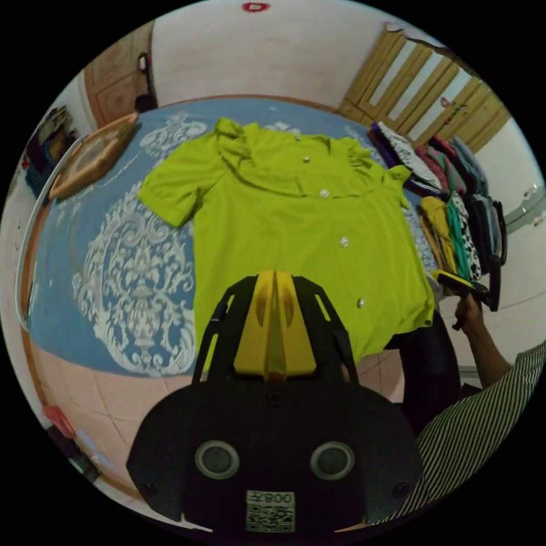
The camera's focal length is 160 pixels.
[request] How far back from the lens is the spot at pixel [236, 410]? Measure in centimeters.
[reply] Somewhere near 4.3 centimeters.
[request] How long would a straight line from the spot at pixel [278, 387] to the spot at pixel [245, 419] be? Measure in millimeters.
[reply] Looks like 17 millimeters.
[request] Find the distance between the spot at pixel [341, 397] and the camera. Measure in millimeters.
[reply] Depth: 46 millimeters.
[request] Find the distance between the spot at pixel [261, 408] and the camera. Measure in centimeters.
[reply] About 4.4 centimeters from the camera.
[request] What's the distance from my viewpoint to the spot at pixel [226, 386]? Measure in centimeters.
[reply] Roughly 5.0 centimeters from the viewpoint.
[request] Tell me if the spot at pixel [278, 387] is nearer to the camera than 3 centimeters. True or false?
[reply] false
